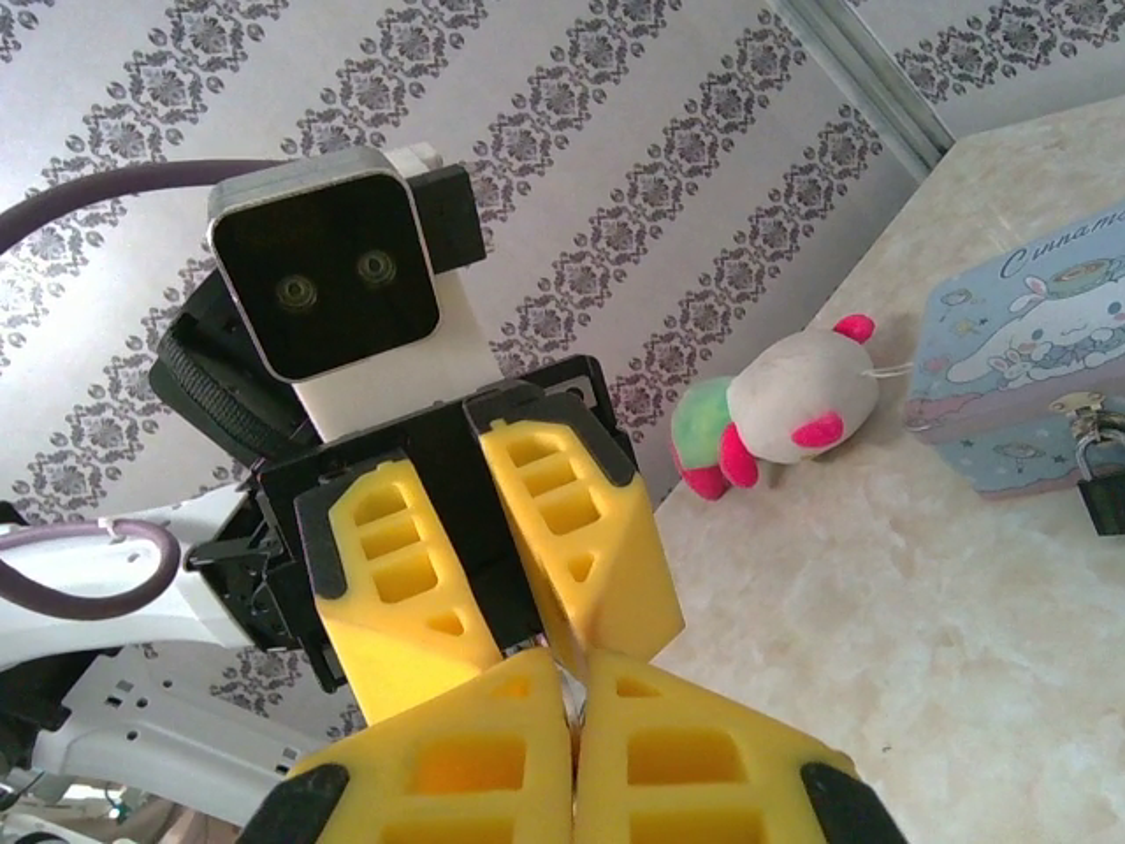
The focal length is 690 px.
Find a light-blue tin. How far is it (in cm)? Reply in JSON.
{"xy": [1011, 352], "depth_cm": 36.6}
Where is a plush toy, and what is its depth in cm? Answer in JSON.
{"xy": [791, 414], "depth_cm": 51.5}
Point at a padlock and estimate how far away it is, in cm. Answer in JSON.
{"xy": [1104, 496], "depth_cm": 33.1}
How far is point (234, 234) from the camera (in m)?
0.146
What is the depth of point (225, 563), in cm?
27.4
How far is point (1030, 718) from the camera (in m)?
0.317
